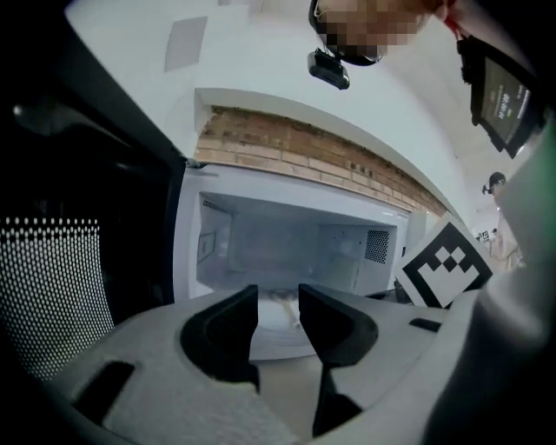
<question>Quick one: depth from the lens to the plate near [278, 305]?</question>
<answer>Around 23.0 cm.</answer>
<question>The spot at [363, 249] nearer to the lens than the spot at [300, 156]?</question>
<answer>Yes.</answer>
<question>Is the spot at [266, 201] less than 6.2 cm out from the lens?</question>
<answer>No.</answer>
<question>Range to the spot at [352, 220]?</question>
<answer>That's 18.1 cm.</answer>
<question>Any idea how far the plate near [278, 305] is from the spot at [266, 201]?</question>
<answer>Estimated: 21.1 cm.</answer>
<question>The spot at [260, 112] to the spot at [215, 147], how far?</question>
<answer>Approximately 25.5 cm.</answer>
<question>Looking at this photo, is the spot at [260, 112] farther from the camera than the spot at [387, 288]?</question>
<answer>Yes.</answer>
